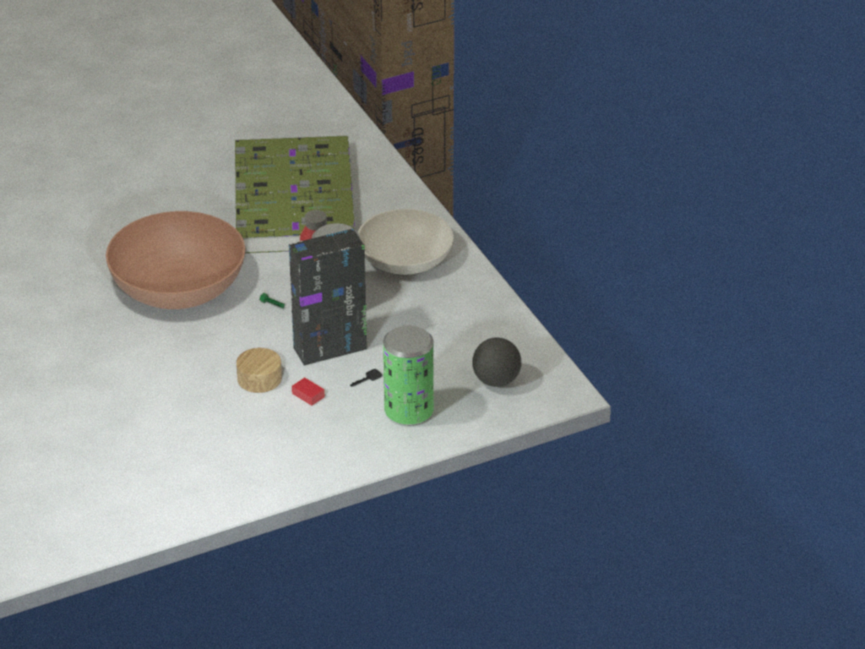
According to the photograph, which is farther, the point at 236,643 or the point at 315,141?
the point at 236,643

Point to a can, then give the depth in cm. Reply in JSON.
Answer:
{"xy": [408, 374], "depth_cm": 331.1}

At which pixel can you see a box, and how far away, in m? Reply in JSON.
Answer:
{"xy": [328, 296], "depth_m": 3.411}

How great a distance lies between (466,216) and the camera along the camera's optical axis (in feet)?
17.552

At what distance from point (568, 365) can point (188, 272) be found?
569 millimetres

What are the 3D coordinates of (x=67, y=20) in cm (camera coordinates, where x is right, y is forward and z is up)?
(-59.6, 416.8, 49.5)

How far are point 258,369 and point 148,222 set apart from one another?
349mm

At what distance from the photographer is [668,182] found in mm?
5445

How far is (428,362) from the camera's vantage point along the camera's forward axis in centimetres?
331.5

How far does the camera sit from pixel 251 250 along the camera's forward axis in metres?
3.668

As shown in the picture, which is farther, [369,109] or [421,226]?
[369,109]

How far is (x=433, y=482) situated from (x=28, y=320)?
131.3 cm

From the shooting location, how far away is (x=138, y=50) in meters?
4.097

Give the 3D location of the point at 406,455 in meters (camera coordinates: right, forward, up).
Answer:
(-0.033, 3.323, -0.170)

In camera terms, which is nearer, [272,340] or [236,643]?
[272,340]

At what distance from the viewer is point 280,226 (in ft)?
12.045

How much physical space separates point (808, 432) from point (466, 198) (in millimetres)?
990

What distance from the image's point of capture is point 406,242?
144.92 inches

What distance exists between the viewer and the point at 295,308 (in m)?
3.435
